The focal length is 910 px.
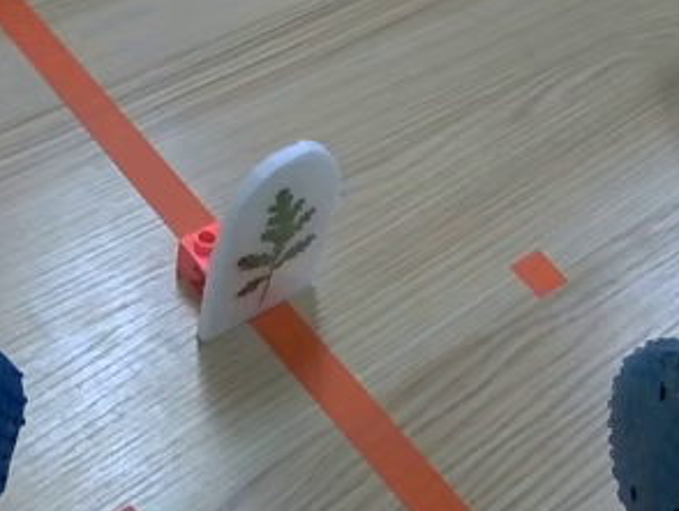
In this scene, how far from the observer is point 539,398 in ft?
1.23

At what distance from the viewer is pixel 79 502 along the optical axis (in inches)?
12.07

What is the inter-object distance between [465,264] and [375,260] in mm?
41

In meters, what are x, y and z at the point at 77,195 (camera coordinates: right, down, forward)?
(-0.113, -0.026, 0.387)

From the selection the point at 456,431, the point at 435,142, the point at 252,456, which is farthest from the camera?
the point at 435,142

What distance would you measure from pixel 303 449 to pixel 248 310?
0.06m

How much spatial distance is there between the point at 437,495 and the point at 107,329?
143mm

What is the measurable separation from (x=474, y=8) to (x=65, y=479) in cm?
34.2

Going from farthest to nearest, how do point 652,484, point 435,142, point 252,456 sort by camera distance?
point 435,142 → point 252,456 → point 652,484

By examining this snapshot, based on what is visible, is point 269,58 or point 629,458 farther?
point 269,58

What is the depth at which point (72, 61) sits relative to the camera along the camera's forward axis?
1.420 ft

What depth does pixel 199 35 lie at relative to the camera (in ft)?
1.51

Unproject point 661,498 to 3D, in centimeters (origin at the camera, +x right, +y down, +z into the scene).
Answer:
(3.8, 2.9, 11.0)

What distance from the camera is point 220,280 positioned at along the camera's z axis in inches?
12.78

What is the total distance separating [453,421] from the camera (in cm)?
35.9

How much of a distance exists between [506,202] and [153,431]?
20.2 cm

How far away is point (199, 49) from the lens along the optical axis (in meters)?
0.46

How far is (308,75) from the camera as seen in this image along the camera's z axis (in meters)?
0.46

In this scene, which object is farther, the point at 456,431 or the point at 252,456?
the point at 456,431

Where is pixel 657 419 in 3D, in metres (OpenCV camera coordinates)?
(0.038, 0.020, 0.111)

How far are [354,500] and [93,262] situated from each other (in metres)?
0.14

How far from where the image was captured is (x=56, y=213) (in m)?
0.38

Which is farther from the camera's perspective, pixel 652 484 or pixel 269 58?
pixel 269 58
